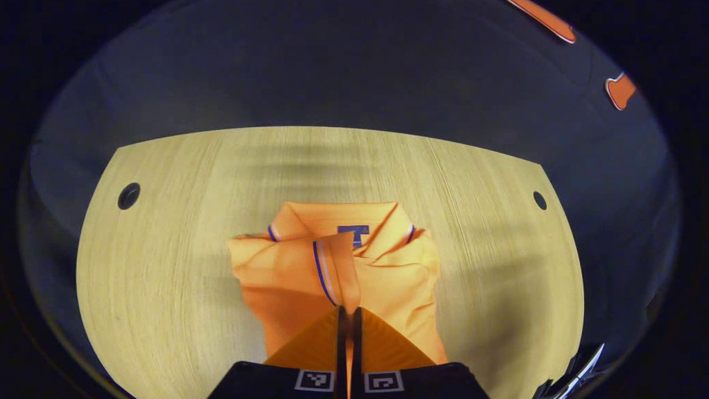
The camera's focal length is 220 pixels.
Prompt: Say the depth of the point at [183, 136].
Response: 32.8 cm.

Prompt: What depth would a depth sensor at the camera report for the point at [407, 176]?
Response: 34.6 cm.

Prompt: How much distance separates the camera from the point at [397, 308]?
Response: 21.4 cm.

Prompt: How long would a straight line from the point at [501, 218] to the point at [472, 298] be?
Response: 17.9 cm.

Prompt: Estimate how far from the lens the point at [501, 218] is.
Response: 33.5 cm.

Prompt: In three-dimensional space, how far apart are the point at [397, 308] and the point at [183, 136]?
Response: 50.2 cm.

